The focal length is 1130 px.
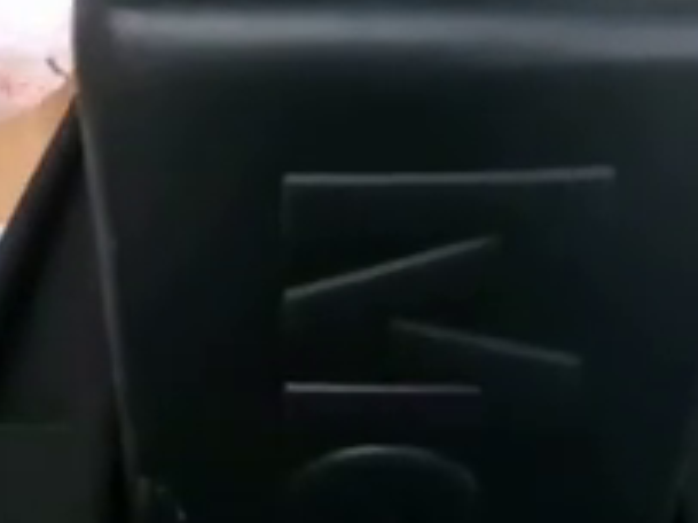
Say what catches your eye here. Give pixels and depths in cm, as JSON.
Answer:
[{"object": "scanner", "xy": [404, 201], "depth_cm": 5.8}]

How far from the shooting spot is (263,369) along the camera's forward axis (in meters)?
0.064

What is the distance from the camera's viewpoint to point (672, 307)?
6.4 cm

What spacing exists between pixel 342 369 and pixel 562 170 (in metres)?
0.017

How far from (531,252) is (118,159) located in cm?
2.2

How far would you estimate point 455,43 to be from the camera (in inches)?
2.12

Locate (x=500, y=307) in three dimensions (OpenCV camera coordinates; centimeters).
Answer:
(0.8, 0.2, 6.3)

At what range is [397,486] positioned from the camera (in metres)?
0.071

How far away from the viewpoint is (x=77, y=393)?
82 mm

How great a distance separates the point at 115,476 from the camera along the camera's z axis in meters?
0.076

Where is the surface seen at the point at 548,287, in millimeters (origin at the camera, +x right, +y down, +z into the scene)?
(10, 1, 63)

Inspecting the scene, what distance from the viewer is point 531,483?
2.83 inches

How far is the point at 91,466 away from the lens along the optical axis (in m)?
0.076

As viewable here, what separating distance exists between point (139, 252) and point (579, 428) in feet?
0.093
